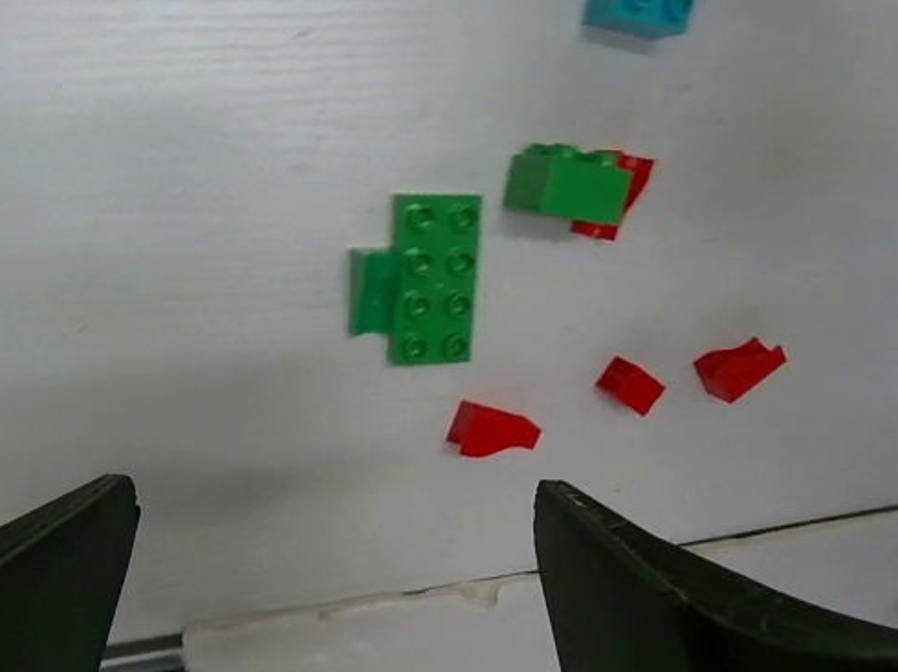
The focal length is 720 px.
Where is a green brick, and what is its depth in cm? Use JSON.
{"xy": [567, 182], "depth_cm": 24.5}
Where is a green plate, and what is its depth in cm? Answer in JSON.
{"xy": [415, 279], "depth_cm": 26.5}
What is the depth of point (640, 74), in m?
0.270
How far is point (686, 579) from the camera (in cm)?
8.9
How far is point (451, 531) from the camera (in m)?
0.321
